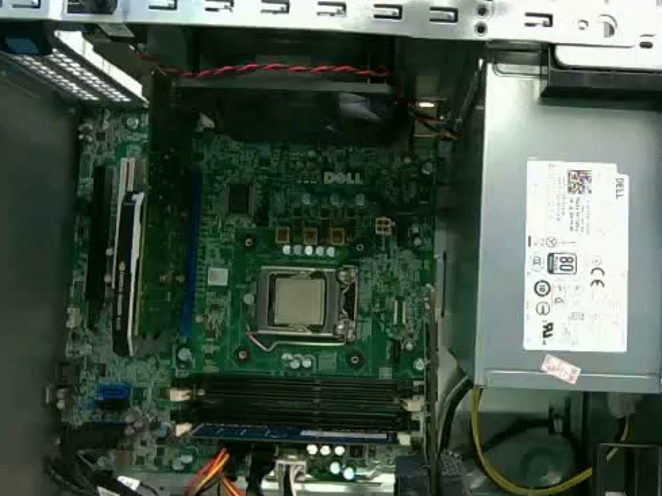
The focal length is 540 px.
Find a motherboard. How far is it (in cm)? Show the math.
Location: (251, 285)
Endpoints: (71, 281), (429, 317)
Apparent size = √((429 - 71)² + (317 - 281)²) = 360 px
Real size ≈ 24.1 cm
Distance from the camera = focal length × real size / apparent size = 540 × 24.1 / 360 = 36.1 cm
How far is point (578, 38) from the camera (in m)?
0.21
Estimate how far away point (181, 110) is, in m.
0.33
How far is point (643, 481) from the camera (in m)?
0.21
